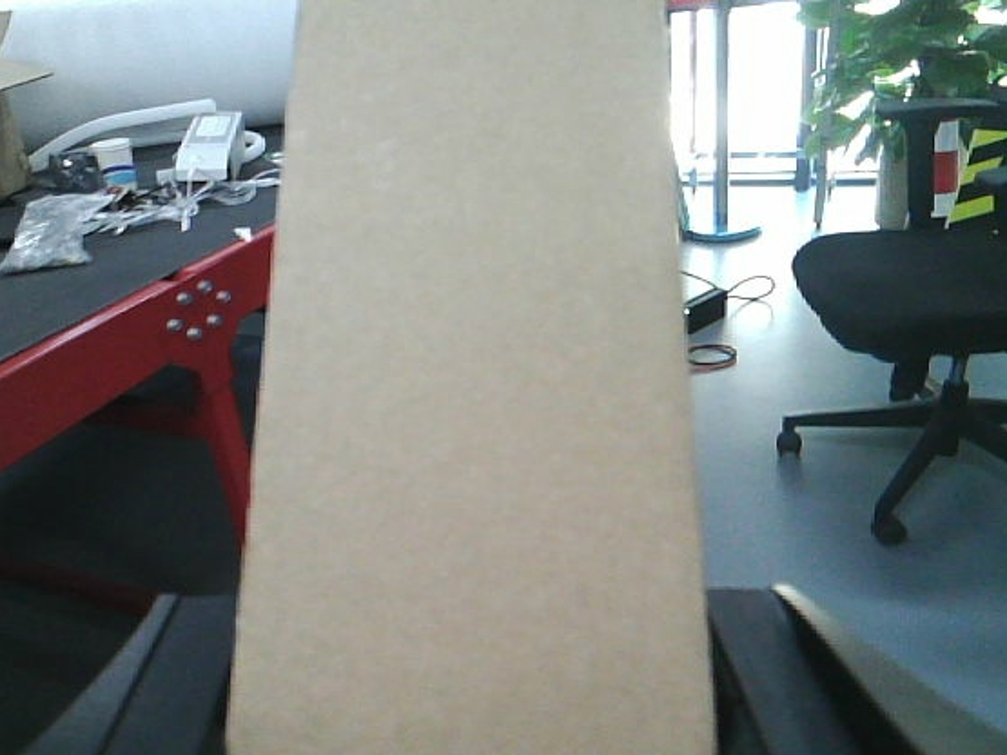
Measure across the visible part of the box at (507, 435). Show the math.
Actual span ≈ 4.4 cm
Edge pixels: (256, 435), (692, 435)
Span in pixels = 692 − 256 = 436 px
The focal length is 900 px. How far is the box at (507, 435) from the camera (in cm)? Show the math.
Distance from the camera = focal length × actual span / span in pixels = 900 × 4.4 / 436 = 9.1 cm
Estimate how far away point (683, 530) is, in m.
0.09
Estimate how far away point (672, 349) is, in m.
0.09
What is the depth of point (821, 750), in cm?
7.9
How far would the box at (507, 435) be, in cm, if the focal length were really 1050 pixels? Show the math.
Distance from the camera = focal length × actual span / span in pixels = 1050 × 4.4 / 436 = 10.6 cm
